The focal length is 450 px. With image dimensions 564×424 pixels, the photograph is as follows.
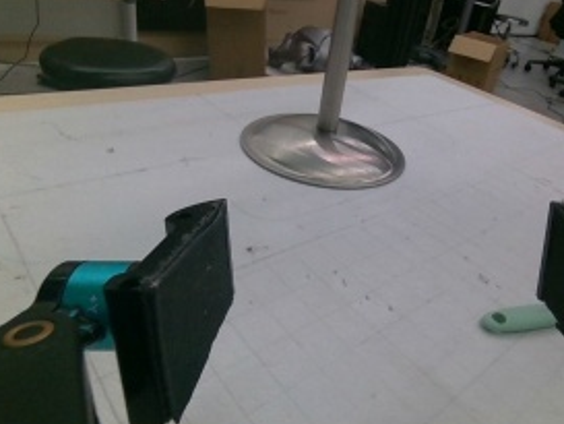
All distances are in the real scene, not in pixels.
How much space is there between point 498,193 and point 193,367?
0.359 meters

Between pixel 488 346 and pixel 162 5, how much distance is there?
2.658m

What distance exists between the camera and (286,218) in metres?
0.307

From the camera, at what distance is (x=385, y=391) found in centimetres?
19.8

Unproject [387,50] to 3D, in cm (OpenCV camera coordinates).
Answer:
(36.2, -55.2, 149.3)

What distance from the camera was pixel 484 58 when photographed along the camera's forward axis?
2.667 m

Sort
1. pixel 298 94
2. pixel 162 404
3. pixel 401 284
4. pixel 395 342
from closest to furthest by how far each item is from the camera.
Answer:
pixel 162 404 < pixel 395 342 < pixel 401 284 < pixel 298 94

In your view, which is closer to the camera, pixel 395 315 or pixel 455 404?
pixel 455 404

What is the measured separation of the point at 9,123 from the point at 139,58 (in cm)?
94.0

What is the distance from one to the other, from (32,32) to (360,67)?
1.540m

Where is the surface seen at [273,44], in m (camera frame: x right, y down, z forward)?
(-0.045, -1.083, 2.918)

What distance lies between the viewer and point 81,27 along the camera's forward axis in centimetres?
189.9

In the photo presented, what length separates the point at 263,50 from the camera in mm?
2346

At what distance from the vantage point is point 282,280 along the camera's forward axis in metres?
0.255

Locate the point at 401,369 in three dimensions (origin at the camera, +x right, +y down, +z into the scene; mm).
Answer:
(57, 75, 209)

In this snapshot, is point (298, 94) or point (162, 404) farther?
point (298, 94)

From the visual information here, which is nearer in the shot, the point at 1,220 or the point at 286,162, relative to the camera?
the point at 1,220

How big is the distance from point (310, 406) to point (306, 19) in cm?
310.6

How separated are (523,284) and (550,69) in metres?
4.038

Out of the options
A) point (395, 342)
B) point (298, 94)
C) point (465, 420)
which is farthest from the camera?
point (298, 94)

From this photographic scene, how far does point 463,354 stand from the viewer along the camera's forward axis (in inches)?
8.60

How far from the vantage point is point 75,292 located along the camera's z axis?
8.0 cm

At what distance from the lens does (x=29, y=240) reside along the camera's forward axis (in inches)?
10.46
